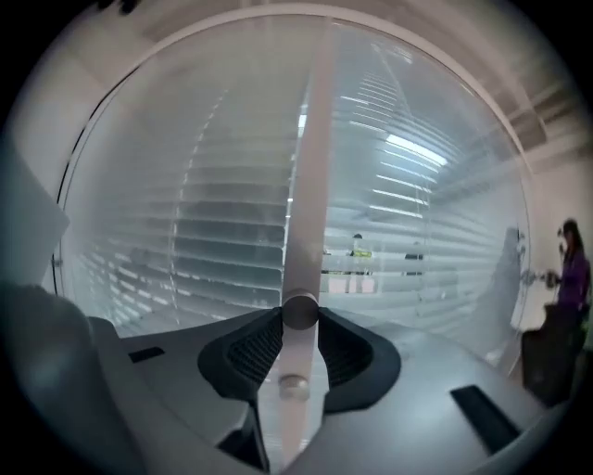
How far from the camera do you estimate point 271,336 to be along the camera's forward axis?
82mm

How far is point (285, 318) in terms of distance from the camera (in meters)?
0.096

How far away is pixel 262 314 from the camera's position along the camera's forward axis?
0.084 m

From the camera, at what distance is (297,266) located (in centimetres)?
10.5

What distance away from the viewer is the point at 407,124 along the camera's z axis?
0.164m

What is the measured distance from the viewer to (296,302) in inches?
3.82
